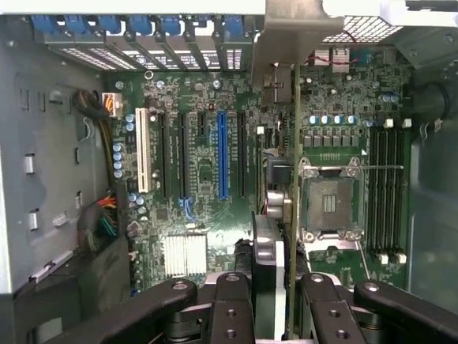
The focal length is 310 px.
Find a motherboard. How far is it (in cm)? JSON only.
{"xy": [197, 138], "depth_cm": 32.9}
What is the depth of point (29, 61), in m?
0.21
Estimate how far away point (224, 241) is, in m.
0.34
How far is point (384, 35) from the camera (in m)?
0.27
